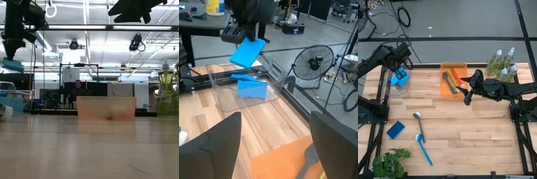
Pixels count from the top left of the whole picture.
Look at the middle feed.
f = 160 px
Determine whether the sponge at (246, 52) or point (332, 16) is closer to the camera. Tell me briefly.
The sponge at (246, 52), by the look of it.
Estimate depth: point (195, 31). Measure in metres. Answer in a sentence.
It's roughly 0.791 m from the lens.
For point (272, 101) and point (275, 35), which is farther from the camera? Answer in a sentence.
That's point (275, 35).
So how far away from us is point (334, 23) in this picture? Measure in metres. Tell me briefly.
Close to 5.592 m.
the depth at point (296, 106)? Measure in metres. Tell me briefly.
Close to 0.574 m.
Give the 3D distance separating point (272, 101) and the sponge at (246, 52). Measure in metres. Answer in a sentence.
The distance is about 0.217 m.
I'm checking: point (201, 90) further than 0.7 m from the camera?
no
